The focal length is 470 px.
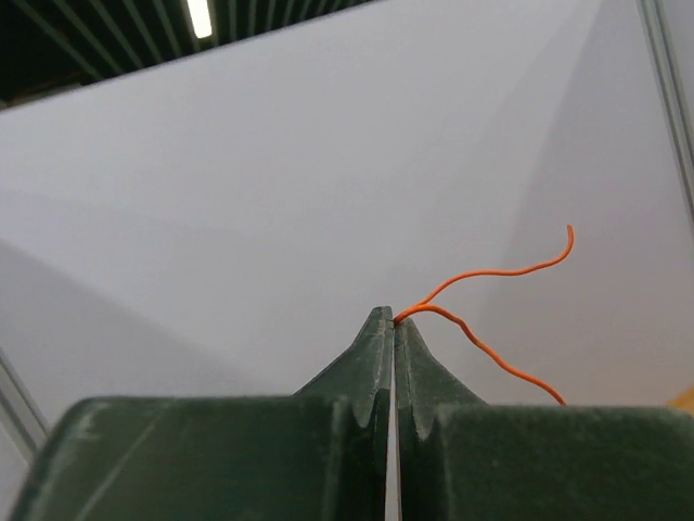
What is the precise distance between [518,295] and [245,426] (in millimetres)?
863

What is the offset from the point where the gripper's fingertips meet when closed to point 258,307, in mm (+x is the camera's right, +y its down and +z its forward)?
(-148, 52, 586)

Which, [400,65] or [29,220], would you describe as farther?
[400,65]

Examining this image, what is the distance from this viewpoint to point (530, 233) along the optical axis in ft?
2.70

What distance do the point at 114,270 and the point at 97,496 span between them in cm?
71.9

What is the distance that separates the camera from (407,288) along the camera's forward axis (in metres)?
0.78

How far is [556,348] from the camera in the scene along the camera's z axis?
86.2 centimetres

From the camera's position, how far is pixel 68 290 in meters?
0.67

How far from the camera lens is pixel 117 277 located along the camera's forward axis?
0.69m

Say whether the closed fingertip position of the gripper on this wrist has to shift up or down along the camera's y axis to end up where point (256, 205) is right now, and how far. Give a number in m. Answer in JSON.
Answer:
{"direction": "up", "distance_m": 0.101}

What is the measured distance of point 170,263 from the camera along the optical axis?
2.293 ft

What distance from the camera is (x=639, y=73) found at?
0.83 m

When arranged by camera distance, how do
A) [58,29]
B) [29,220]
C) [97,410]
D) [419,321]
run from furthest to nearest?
[58,29]
[419,321]
[29,220]
[97,410]

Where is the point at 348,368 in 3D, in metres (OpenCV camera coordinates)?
(0.001, 0.022, 0.097)

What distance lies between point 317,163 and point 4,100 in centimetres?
322.7

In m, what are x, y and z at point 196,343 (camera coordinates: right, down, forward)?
(-0.220, 0.123, 0.720)

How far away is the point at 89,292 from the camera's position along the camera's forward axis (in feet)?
2.23

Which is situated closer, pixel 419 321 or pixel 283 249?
pixel 283 249

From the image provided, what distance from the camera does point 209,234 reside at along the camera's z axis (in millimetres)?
707

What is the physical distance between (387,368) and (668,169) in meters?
1.02

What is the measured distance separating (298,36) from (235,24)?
114.16 inches

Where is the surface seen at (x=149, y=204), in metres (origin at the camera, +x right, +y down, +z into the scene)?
(-0.273, -0.078, 0.684)

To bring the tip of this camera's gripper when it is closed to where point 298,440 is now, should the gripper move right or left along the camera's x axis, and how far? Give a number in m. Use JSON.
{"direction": "left", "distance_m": 0.019}

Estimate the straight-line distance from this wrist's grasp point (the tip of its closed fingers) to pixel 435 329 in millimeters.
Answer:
678

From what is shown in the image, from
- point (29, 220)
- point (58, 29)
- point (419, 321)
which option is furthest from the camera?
point (58, 29)

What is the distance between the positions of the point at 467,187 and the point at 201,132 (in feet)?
1.40

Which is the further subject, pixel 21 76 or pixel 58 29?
pixel 21 76
